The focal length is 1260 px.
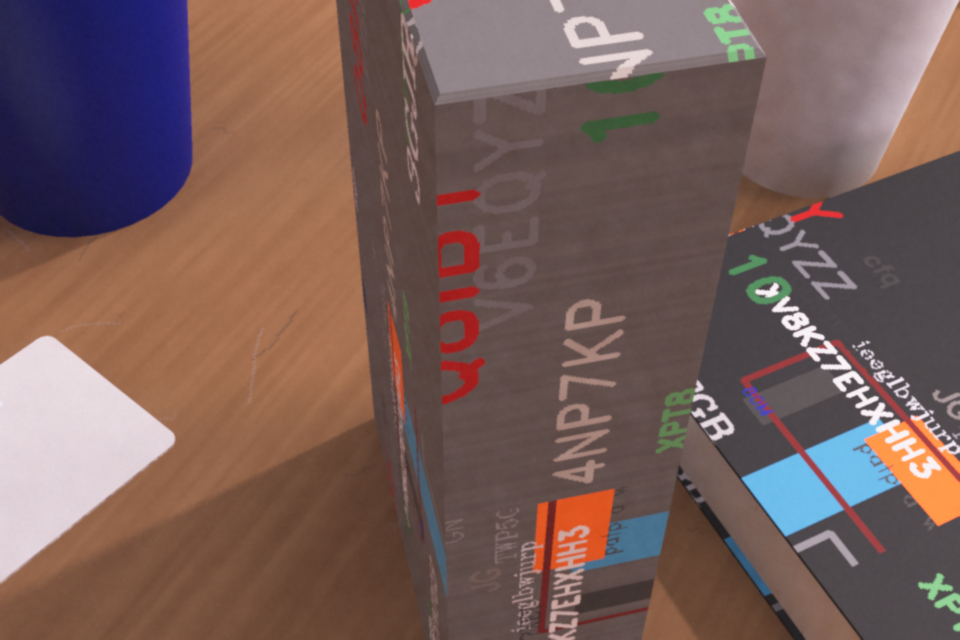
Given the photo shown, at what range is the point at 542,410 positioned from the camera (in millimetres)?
182

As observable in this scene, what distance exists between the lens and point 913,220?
0.332 metres

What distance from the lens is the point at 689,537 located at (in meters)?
0.298

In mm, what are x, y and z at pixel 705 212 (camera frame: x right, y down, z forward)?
(28, -14, 159)

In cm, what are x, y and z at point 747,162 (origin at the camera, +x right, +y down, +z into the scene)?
(8.0, -4.7, 37.8)

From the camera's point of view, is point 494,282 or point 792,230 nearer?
point 494,282

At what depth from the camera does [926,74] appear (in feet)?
1.368

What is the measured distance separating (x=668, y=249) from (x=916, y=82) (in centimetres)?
22.0

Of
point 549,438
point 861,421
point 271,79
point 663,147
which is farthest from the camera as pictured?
point 271,79

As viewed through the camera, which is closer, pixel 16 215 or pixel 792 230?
pixel 792 230

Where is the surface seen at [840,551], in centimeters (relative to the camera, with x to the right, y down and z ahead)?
(7.6, 4.9, 26.5)

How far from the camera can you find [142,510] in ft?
0.990

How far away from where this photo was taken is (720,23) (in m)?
0.145

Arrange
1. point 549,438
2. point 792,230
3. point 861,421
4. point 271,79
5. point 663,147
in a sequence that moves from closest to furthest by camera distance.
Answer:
point 663,147 < point 549,438 < point 861,421 < point 792,230 < point 271,79

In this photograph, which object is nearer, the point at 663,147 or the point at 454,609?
the point at 663,147

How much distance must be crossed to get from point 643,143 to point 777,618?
169mm

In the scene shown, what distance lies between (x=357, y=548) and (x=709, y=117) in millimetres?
176

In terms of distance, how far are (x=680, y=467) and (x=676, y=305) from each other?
0.145 metres

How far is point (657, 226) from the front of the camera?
0.159 metres

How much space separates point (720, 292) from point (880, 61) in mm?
78

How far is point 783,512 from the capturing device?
0.271 m

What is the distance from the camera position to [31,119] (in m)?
0.323

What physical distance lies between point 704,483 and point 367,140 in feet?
0.433
